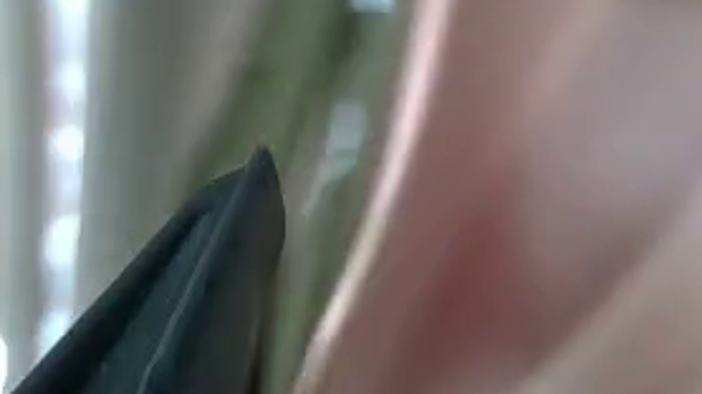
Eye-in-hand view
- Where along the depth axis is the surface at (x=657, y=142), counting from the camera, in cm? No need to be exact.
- 43 cm, roughly.
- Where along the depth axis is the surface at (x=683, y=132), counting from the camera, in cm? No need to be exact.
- 42 cm, roughly.
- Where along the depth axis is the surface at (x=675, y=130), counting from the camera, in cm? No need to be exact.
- 42 cm, roughly.
